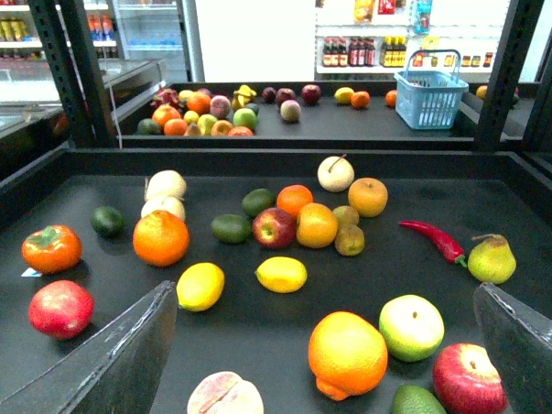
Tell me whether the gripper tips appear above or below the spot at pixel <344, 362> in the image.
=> above
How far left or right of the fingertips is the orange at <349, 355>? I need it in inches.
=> 2.3 inches to the right
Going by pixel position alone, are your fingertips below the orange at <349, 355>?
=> no
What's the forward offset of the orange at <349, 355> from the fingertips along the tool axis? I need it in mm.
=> about 215 millimeters
